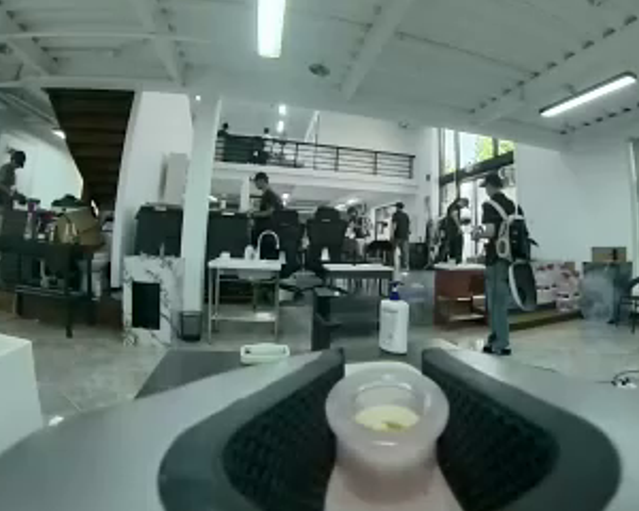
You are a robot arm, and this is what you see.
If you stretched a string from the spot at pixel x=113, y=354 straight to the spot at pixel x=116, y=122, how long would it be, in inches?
140.8 in
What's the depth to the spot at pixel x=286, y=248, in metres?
4.883 m
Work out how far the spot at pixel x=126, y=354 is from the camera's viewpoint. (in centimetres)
332.5 cm
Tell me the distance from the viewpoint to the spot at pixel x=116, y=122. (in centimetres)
465.0 cm
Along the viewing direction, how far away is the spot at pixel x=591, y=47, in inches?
88.1 in
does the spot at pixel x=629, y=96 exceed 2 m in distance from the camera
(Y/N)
Y
